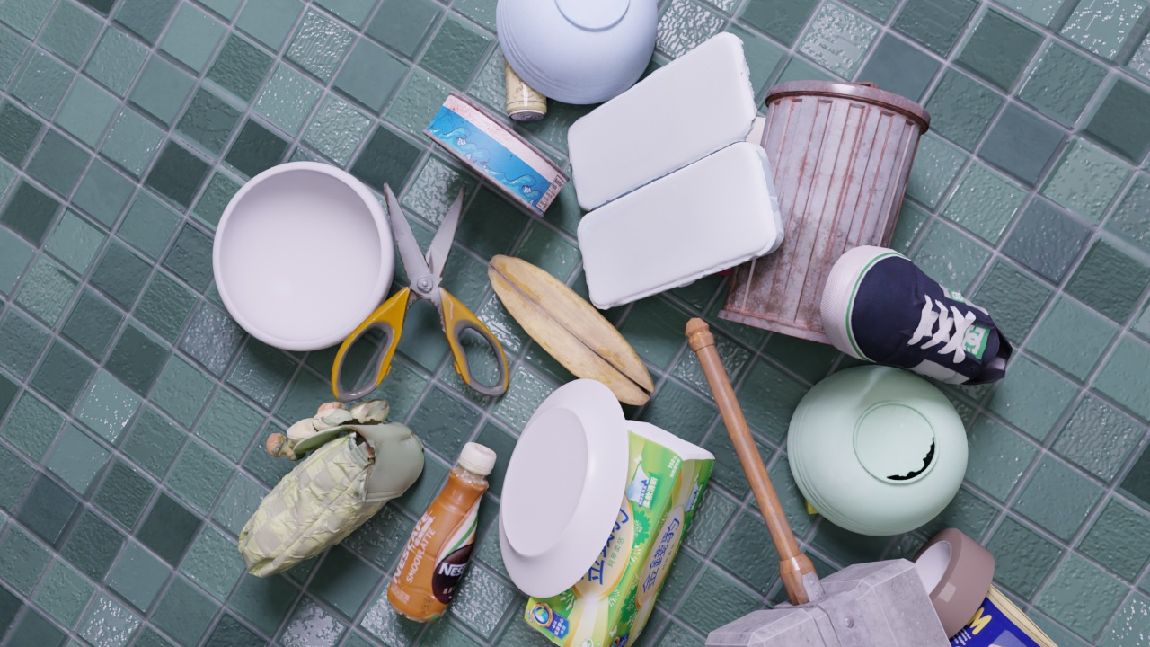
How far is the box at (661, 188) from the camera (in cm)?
70.0
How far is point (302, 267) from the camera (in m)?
0.76
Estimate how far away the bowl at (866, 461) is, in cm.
69.4
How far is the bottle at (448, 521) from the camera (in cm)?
77.1
